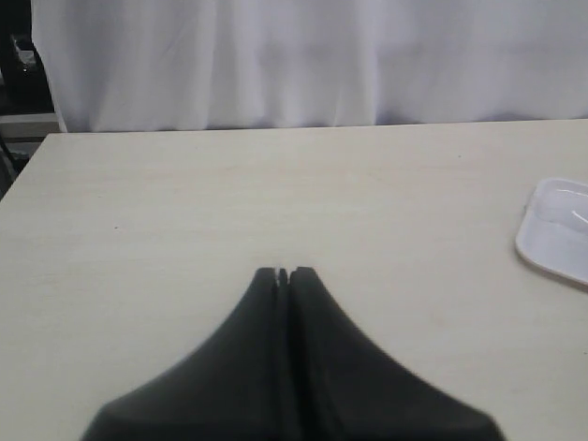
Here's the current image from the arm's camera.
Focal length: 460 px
Of the surface at [90, 277] and the surface at [319, 172], the more distant from the viewpoint is the surface at [319, 172].
The surface at [134, 262] sits 43 cm from the camera.
Ranking the surface at [328, 12] and the surface at [300, 318] by depth, the farther comes out as the surface at [328, 12].
distance from the surface at [100, 145] to the surface at [300, 318] is roughly 61 cm
The depth of the surface at [100, 145] is 63 cm.
